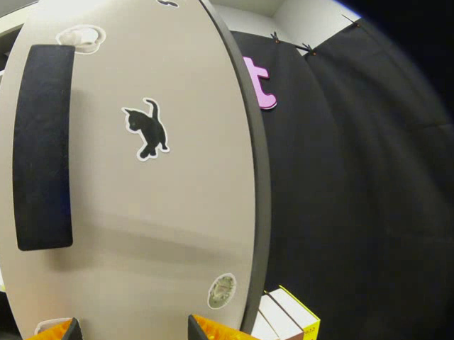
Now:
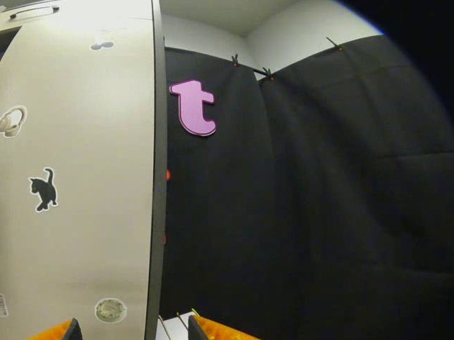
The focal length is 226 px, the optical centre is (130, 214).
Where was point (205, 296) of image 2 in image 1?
[284, 282]
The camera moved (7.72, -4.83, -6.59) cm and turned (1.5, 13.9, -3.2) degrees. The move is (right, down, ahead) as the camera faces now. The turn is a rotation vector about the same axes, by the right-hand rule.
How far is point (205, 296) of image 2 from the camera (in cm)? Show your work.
Same point in image 1: (284, 282)
Lens distortion: too large to triangulate
Estimated depth ≈ 86.1 cm
